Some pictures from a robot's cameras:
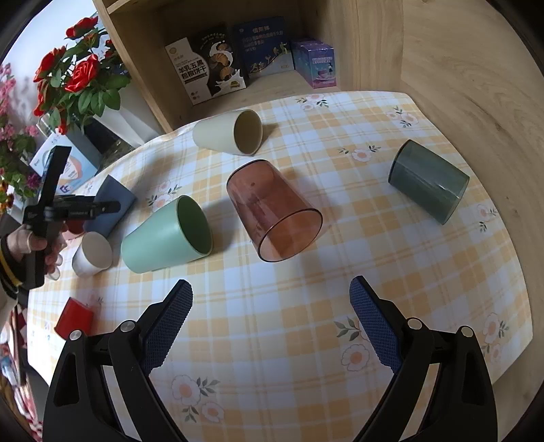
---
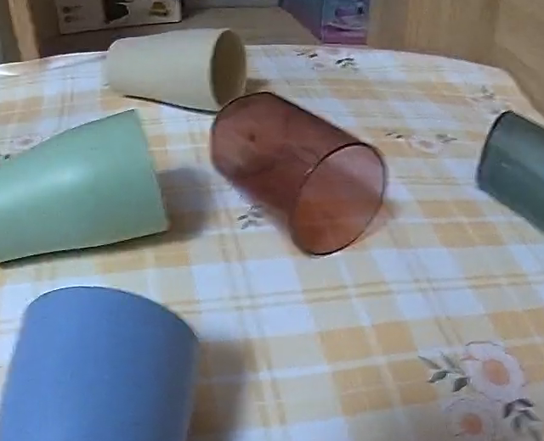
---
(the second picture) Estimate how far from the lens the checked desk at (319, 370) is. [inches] 9
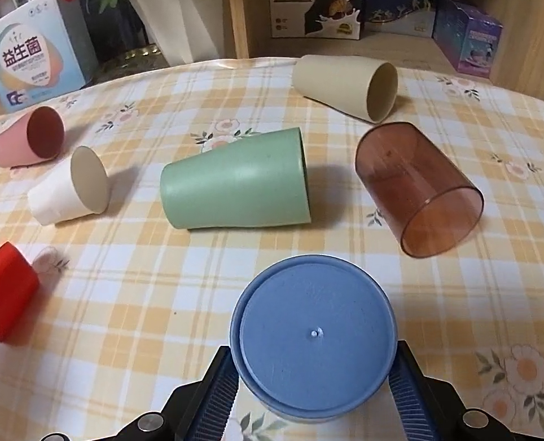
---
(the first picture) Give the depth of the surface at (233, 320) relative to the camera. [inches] 8
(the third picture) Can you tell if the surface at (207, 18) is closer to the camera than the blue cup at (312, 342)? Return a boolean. false
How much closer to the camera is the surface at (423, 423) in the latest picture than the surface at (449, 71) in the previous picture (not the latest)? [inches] 19
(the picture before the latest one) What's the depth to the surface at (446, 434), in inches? 8
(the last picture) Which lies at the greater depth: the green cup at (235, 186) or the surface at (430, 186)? green cup at (235, 186)
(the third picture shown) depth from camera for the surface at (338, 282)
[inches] 4
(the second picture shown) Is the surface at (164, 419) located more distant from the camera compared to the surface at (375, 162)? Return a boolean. false
